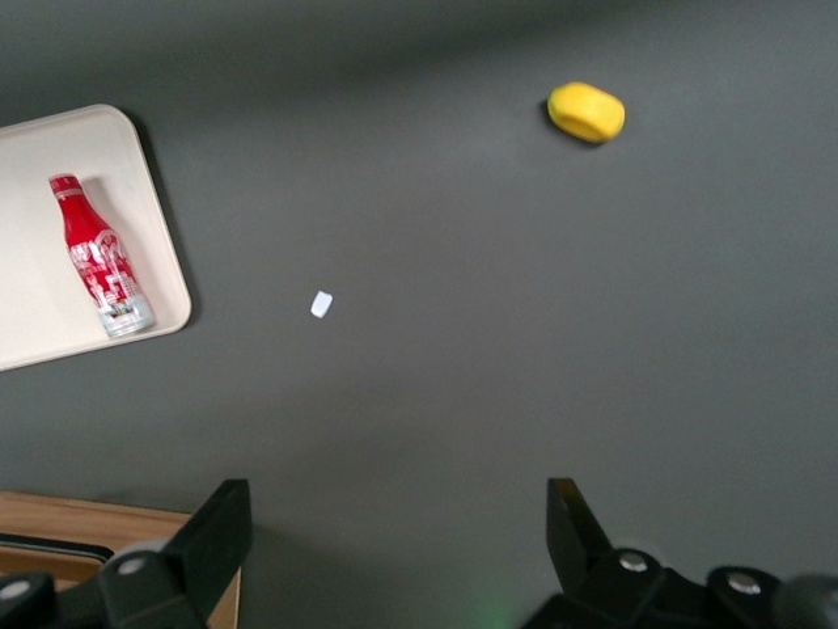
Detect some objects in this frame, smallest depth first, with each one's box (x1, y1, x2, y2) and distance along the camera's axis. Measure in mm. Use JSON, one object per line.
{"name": "yellow object", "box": [547, 83, 625, 143], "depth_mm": 542}
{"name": "red bottle", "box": [50, 174, 156, 337], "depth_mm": 568}
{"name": "small white eraser", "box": [310, 291, 333, 318], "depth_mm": 620}
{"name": "white tray", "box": [0, 105, 191, 371], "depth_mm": 628}

